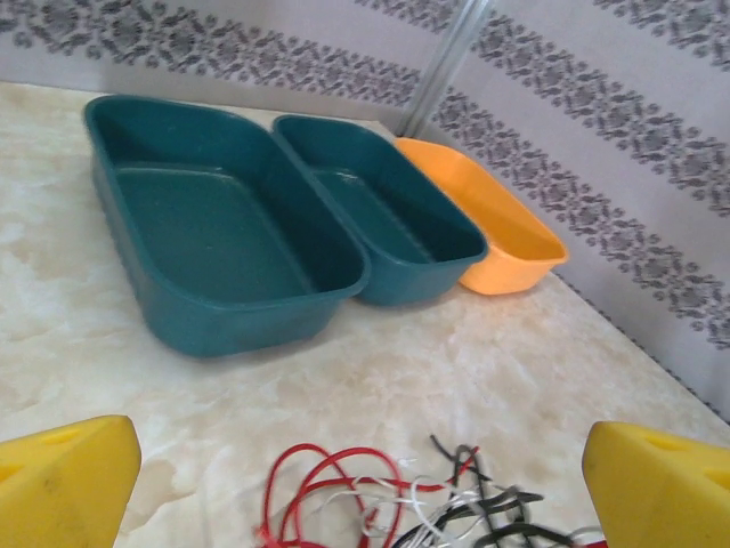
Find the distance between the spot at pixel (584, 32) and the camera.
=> About 641 millimetres.
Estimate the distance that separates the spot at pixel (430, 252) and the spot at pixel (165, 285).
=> About 322 millimetres.
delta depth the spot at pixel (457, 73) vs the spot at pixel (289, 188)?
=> About 378 millimetres.
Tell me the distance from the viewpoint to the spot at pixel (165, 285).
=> About 239 millimetres.
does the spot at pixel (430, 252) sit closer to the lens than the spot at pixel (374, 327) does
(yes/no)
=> No.
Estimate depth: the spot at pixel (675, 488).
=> About 69 millimetres.
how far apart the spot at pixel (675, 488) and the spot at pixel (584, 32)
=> About 745 millimetres.
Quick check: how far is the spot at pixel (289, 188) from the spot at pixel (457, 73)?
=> About 527 millimetres.
